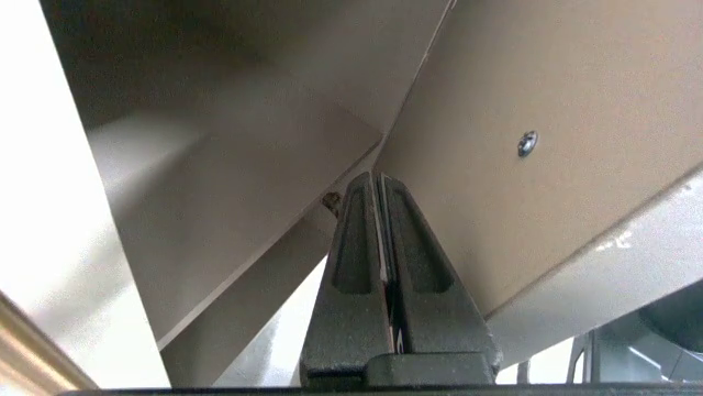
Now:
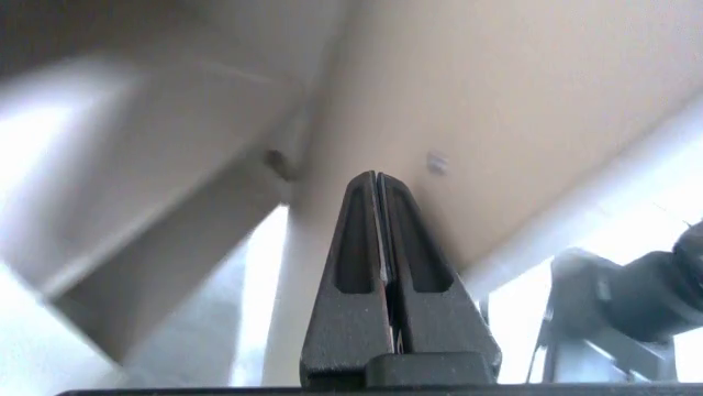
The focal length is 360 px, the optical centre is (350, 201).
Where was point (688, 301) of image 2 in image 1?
out of view
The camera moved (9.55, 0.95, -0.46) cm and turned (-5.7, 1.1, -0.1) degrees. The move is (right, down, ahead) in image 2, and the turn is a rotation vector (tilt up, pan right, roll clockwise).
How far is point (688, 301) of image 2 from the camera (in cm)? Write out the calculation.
Match in image 1: out of view, so can't triangulate
Estimated depth ≈ 31.5 cm
